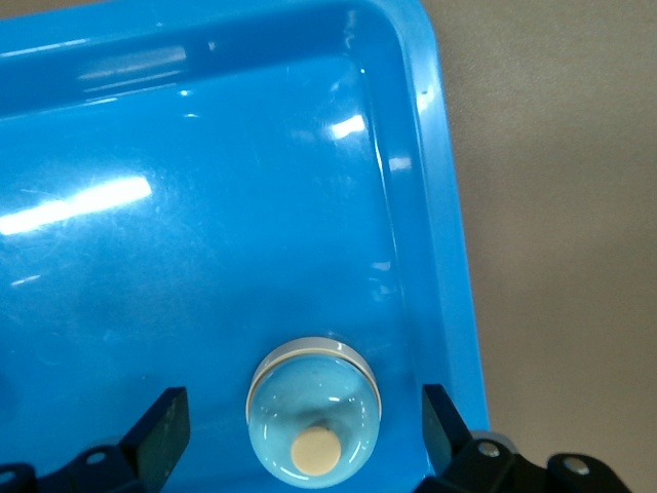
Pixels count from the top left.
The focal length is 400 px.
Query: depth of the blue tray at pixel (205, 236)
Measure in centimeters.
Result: About 18.6 cm.
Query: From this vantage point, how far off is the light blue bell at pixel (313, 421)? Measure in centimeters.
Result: About 16.3 cm.
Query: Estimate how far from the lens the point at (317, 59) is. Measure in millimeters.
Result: About 174 mm.
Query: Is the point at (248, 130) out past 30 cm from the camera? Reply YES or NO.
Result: NO.
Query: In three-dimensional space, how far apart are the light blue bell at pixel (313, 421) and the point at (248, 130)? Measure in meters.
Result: About 0.129 m.
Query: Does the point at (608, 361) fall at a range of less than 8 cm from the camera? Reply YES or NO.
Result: NO.
